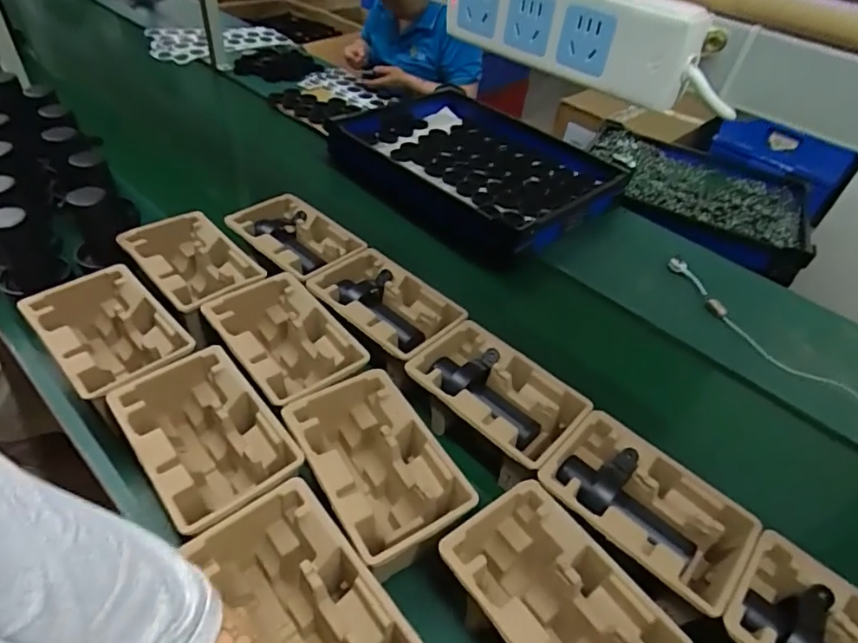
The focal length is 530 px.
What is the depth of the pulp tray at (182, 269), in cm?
86.3
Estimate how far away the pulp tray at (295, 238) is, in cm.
95.8
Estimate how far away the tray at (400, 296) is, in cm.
85.2
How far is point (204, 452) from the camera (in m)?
0.606
